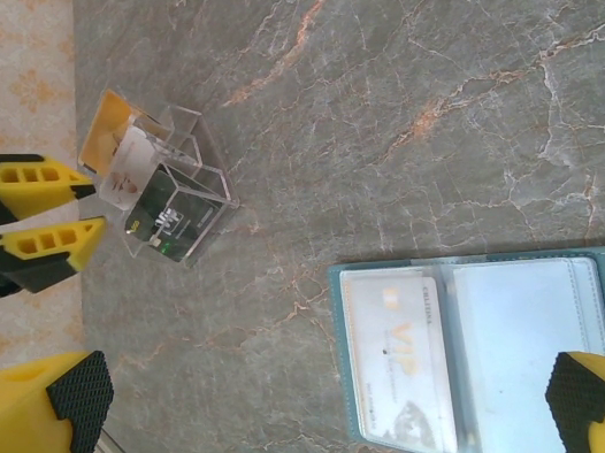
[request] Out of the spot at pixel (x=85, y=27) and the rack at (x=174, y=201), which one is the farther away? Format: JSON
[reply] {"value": "spot at pixel (x=85, y=27)"}
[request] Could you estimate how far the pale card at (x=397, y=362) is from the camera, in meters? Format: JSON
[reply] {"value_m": 0.238}
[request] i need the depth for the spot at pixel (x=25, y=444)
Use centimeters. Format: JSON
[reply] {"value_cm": 7.3}
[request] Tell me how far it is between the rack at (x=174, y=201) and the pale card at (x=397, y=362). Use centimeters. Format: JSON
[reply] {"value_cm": 21.4}
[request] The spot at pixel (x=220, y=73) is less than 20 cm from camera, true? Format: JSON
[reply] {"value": false}
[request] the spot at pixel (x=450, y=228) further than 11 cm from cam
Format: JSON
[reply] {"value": true}
